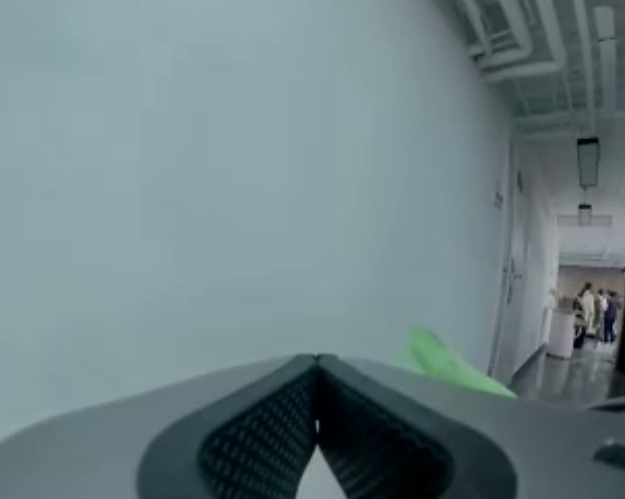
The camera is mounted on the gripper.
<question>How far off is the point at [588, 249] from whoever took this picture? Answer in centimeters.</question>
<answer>It's roughly 427.3 centimeters from the lens.</answer>
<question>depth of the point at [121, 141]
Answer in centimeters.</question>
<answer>The depth is 45.0 centimeters.</answer>
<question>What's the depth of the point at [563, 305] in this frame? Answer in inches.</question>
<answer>Somewhere near 181.5 inches.</answer>
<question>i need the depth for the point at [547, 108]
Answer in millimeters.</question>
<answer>The depth is 2187 millimeters.</answer>
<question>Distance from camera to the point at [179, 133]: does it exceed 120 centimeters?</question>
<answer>No.</answer>
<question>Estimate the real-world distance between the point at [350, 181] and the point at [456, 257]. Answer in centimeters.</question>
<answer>It's about 86.2 centimeters.</answer>
